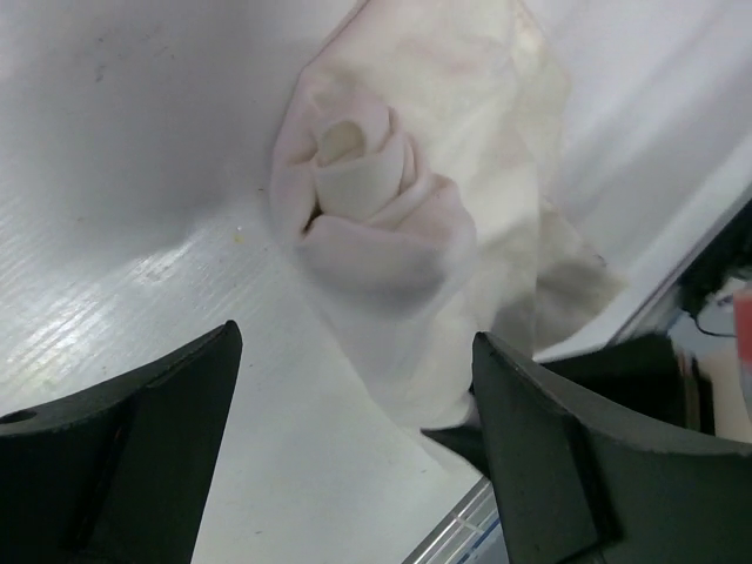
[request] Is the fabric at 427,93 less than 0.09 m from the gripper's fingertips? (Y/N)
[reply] N
